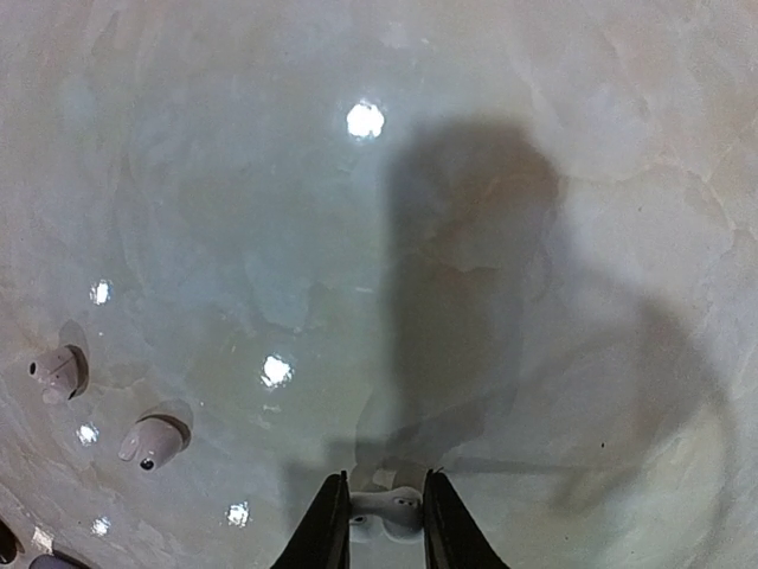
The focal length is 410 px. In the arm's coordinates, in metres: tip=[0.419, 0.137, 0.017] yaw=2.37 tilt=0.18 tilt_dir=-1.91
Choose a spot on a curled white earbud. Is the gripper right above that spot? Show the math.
Curled white earbud: pixel (59, 372)
Where the gripper would land: (386, 484)
Offset right in the picture: about -0.097 m
Offset up in the picture: about 0.027 m
Picture right, in the arm's axes = (cos(yaw), sin(yaw)) = (cos(2.37), sin(2.37)) = (-0.717, 0.697)
Picture up, in the arm's axes = (-sin(yaw), cos(yaw)) = (-0.697, -0.717)
Move = offset right * picture right + offset up * picture up = -0.097 * (-0.717, 0.697) + 0.027 * (-0.697, -0.717) = (0.051, -0.087) m
Target = tip + move = (0.419, 0.137) + (0.051, -0.087) = (0.470, 0.050) m
Length of the move = sqrt(0.051^2 + (-0.087)^2) = 0.101 m
Lined up (within 0.02 m)? 0.101 >= 0.02, so no
